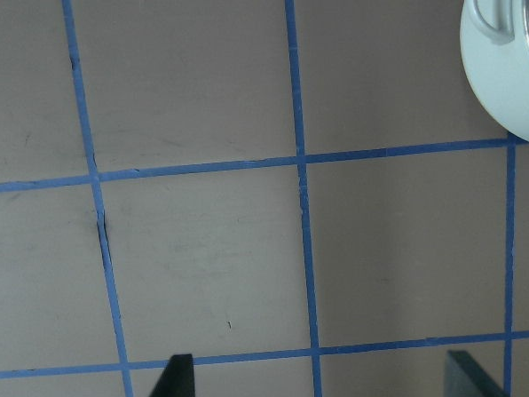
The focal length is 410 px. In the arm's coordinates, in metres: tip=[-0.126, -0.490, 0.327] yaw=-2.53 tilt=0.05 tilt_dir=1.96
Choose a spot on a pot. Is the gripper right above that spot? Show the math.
Pot: pixel (517, 83)
Going straight down, the gripper lands at: (297, 219)
Offset right in the image ≈ 0.190 m
Offset up in the image ≈ 0.135 m
Image right, in the arm's axes = (cos(yaw), sin(yaw)) = (cos(-2.53), sin(-2.53)) = (-0.819, -0.574)
Image up, in the arm's axes = (-sin(yaw), cos(yaw)) = (0.574, -0.819)
Move = offset right · image right + offset up · image up = 0.190 · (-0.819, -0.574) + 0.135 · (0.574, -0.819) = (-0.078, -0.220) m
Goal = tip + move = (-0.126, -0.490) + (-0.078, -0.220) = (-0.204, -0.710) m
Length of the move = √((-0.078)² + (-0.220)²) = 0.233 m
Lined up (within 0.02 m)? 0.233 ≥ 0.02, so no
